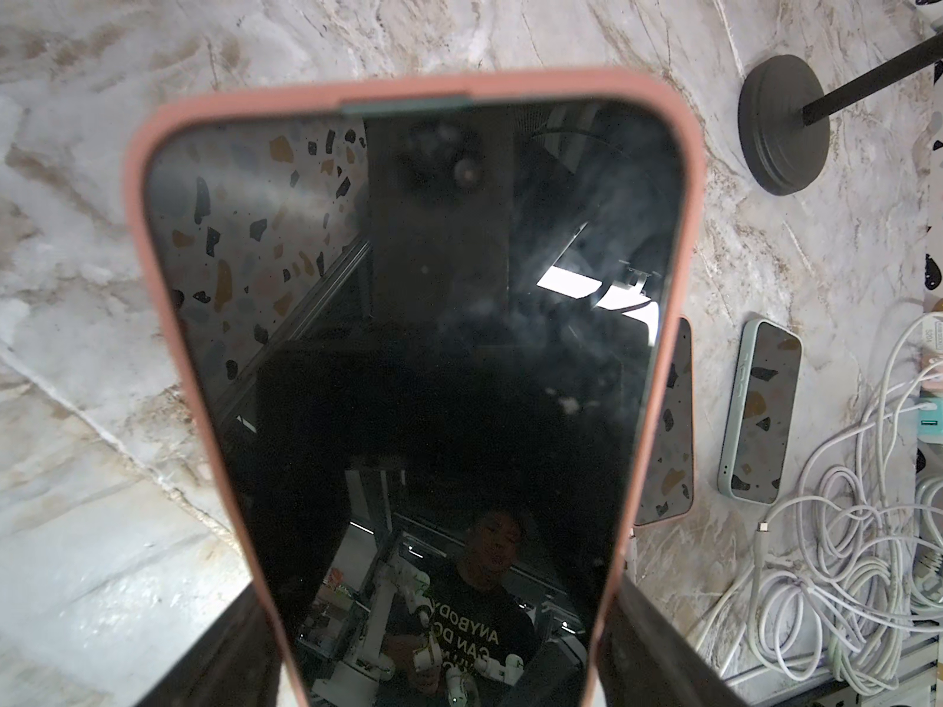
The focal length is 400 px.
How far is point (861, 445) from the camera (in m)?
0.43
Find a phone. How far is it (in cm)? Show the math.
Position in the image: (757, 438)
Opposite edges: (746, 500), (775, 324)
Size in the image = √((775 - 746)² + (500 - 324)²) = 178 px
True size ≈ 14.8 cm
Depth = focal length × true size / size in the image = 400 × 14.8 / 178 = 33.3 cm
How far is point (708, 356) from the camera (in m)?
0.34
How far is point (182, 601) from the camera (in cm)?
19.3
